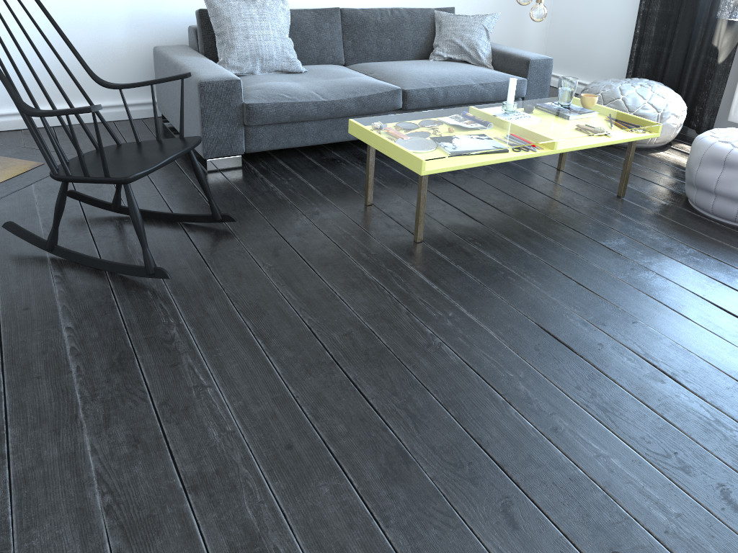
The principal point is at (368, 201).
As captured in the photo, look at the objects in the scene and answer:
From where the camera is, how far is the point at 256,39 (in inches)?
142

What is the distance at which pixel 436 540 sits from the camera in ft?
4.44

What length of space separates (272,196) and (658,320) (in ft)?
5.71

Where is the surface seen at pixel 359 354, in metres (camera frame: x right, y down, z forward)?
(-0.03, 0.47, 1.93)

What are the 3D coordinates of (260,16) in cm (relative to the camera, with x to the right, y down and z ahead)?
(-63, -107, 366)

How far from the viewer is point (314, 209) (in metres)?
2.93

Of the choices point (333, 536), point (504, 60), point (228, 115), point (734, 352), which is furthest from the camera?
point (504, 60)

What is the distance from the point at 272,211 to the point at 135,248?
63cm

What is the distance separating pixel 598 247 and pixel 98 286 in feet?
6.52

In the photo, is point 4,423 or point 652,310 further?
point 652,310

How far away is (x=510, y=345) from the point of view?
2.01m

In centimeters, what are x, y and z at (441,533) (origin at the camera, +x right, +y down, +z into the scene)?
(16, 72, 137)

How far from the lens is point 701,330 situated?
84.7 inches

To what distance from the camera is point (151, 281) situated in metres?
2.27

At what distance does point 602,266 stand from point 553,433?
1.05m

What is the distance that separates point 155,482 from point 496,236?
68.0 inches

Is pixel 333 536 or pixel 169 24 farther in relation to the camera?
pixel 169 24

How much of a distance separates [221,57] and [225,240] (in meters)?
1.44

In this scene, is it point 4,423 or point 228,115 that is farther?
point 228,115

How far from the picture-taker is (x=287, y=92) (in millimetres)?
3407

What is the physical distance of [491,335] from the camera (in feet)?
6.75

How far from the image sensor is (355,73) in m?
3.89

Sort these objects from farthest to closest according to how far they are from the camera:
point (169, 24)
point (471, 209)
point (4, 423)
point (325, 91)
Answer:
point (169, 24) > point (325, 91) > point (471, 209) > point (4, 423)
